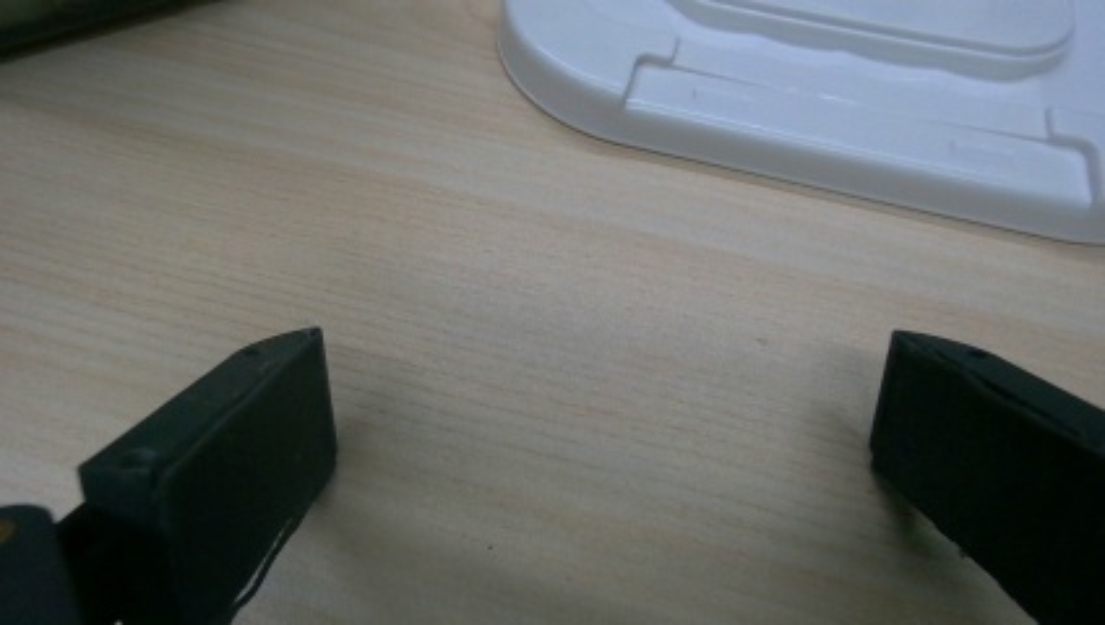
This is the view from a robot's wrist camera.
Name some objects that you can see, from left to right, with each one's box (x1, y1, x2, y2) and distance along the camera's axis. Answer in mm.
white plastic tray: [500, 0, 1105, 245], 123 mm
dark green object: [870, 331, 1105, 625], 71 mm

